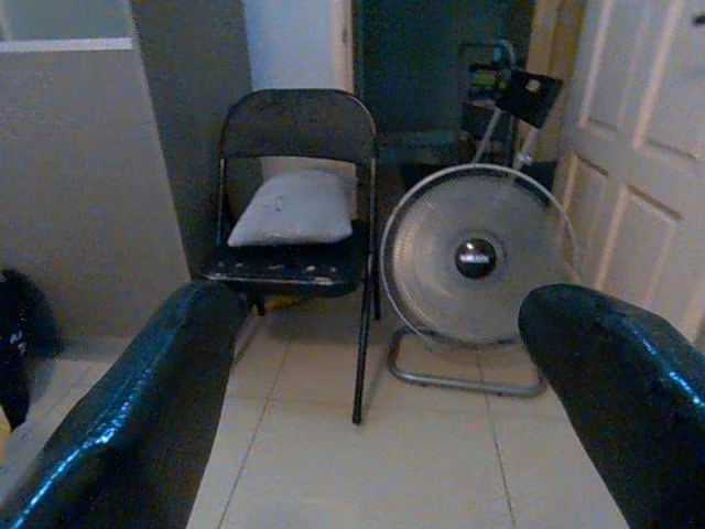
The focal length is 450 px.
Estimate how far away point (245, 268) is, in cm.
96.0
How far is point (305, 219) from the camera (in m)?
0.976
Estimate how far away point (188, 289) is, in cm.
8.7
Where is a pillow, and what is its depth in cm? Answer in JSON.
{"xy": [300, 206], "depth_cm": 100.1}
